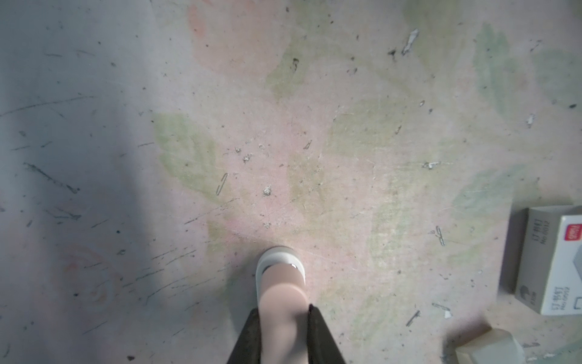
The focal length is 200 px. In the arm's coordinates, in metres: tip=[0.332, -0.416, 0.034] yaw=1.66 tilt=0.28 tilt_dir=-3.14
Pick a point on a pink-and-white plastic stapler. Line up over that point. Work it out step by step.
Pink-and-white plastic stapler: at (281, 283)
Where the gripper would land: (281, 316)
Offset right in the picture ≈ 0.000 m
Offset up in the picture ≈ 0.019 m
Picture right, in the arm's axes = (cos(yaw), sin(yaw)) = (cos(1.66), sin(1.66)) = (-0.089, 0.996)
Picture up, in the arm's axes = (-sin(yaw), cos(yaw)) = (-0.996, -0.089)
Move = offset right · picture right + offset up · picture up = 0.000 · (-0.089, 0.996) + 0.019 · (-0.996, -0.089) = (-0.019, -0.002) m
New position = tip + move = (0.332, -0.416) + (-0.019, -0.002) = (0.313, -0.418) m
Distance to move = √((-0.019)² + (-0.002)²) = 0.019 m
Lined up to begin with (within 0.02 m)? 0.019 < 0.02, so yes
